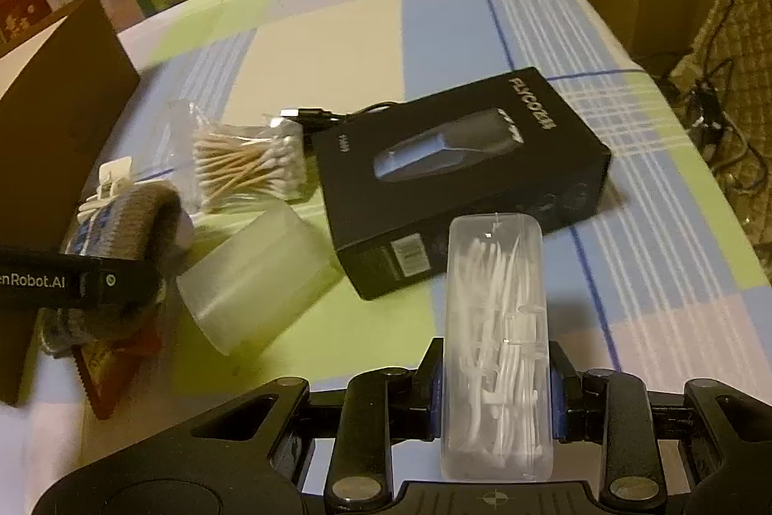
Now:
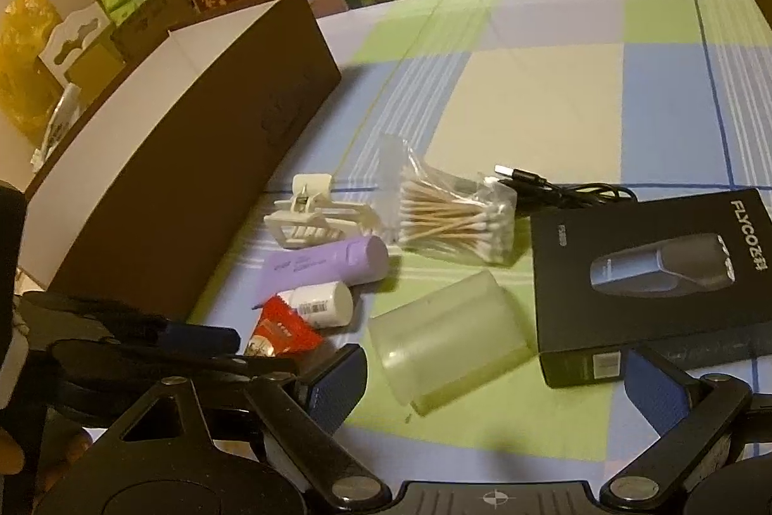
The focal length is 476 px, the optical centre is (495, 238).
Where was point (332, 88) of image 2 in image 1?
[132, 90]
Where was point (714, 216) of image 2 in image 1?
[493, 97]
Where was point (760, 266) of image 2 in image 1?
[548, 125]
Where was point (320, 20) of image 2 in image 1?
[120, 34]
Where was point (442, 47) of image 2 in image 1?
[231, 29]
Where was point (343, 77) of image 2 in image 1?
[142, 78]
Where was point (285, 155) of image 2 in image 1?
[95, 161]
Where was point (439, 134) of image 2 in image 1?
[231, 103]
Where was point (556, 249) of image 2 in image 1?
[339, 156]
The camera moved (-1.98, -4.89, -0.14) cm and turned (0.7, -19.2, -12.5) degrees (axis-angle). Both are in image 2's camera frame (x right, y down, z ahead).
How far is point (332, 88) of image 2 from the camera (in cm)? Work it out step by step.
Same point in image 1: (132, 90)
Lens distortion: too large to triangulate
Depth ≈ 44.6 cm
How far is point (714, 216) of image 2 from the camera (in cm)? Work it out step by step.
Same point in image 1: (493, 97)
Lens distortion: too large to triangulate
Depth ≈ 22.1 cm
